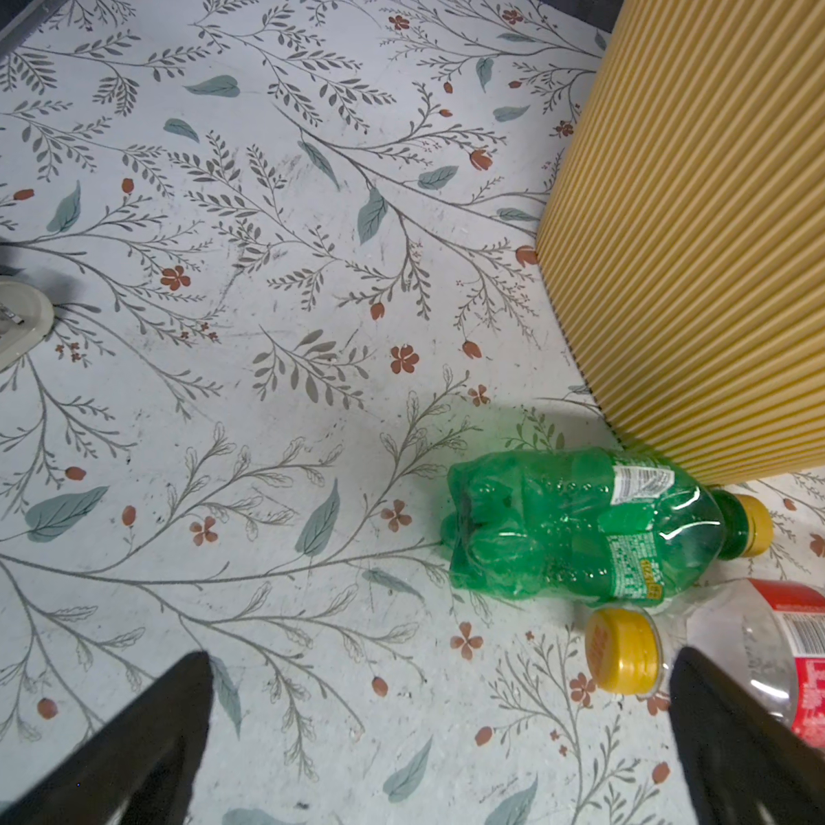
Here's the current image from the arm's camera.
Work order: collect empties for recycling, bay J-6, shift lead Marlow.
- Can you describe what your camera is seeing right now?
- I see a green plastic bottle and a clear bottle with a red label lying on a white surface with a leaf and flower pattern, next to a large ribbed yellow object, with a bit of a white object at the left edge.
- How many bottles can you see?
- Two bottles
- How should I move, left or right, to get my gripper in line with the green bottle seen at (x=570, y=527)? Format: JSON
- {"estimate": "right"}
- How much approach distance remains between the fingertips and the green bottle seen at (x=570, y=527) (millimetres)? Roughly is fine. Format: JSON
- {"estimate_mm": 95}
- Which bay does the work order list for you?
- The work order lists bay J-6.
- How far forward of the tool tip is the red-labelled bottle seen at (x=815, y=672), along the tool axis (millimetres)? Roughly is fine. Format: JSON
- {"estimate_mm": 50}
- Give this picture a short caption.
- Plastic bottles on a floral surface
